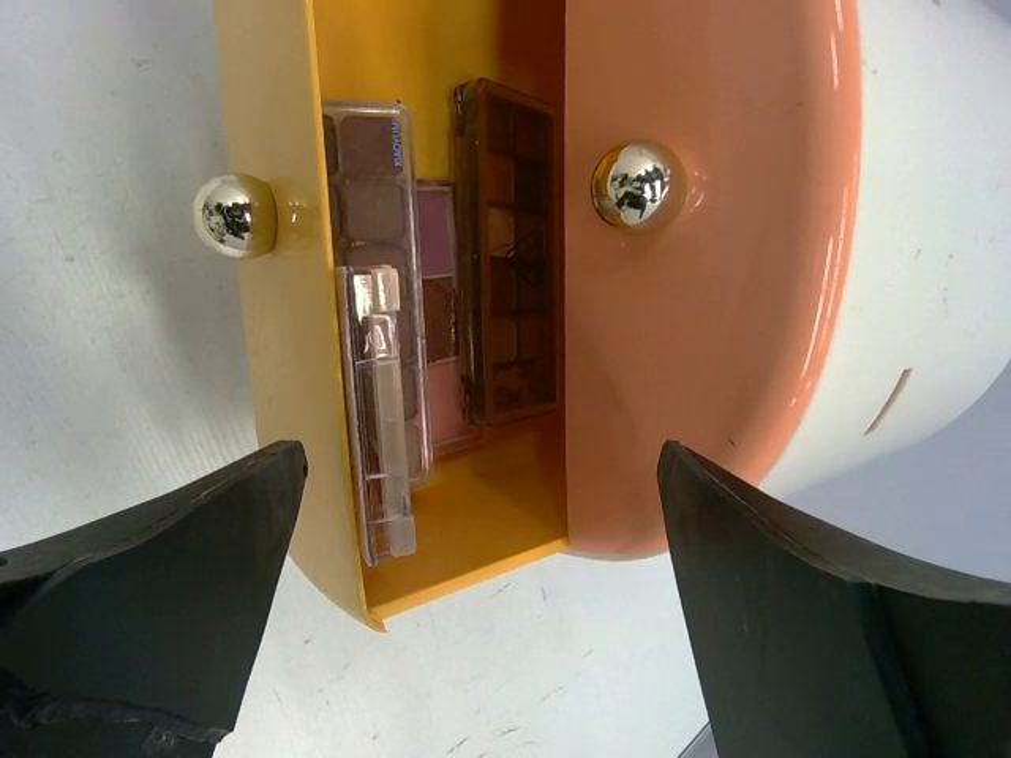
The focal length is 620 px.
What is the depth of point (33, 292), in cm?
24.8
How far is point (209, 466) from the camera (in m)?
0.294
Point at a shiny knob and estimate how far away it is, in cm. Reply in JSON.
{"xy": [233, 206], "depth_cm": 16.0}
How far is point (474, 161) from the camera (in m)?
0.233
